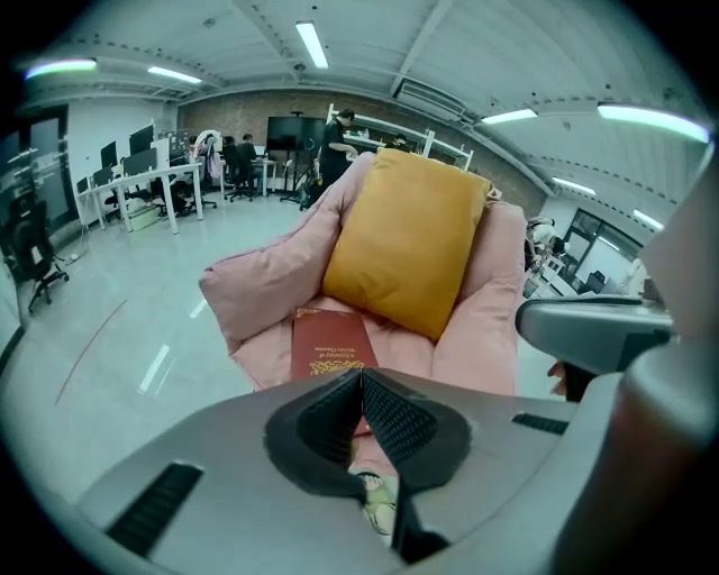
The estimated depth of the point at x=316, y=371 from the camera is 0.28 metres.
The estimated depth of the point at x=308, y=322 from the camera is 0.36 metres.
Of the pair the book seen at x=330, y=344 and the point at x=346, y=138, the one farther out is the point at x=346, y=138.
distance from the point at x=221, y=249 to the book seen at x=330, y=344 is roughly 1.66 metres
The camera sees the point at x=260, y=323 at a depth of 0.32 metres.
The vector from the point at x=316, y=371 to the point at x=308, y=322 has a length of 0.11 metres.
The point at x=461, y=352 and the point at x=260, y=323 sit about 0.42 metres from each other.
